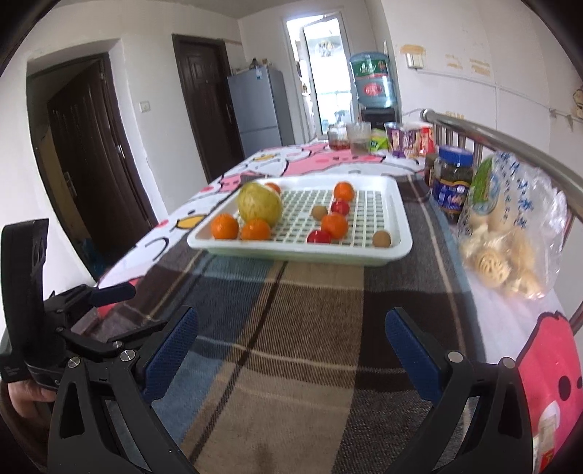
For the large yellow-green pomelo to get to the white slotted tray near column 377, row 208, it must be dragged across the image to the right.
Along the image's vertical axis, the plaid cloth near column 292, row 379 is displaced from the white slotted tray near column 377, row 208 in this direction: down.
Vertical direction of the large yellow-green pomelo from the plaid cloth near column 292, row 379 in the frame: up
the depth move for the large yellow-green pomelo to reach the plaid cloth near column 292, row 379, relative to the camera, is closer
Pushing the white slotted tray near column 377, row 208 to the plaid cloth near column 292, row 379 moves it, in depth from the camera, closer
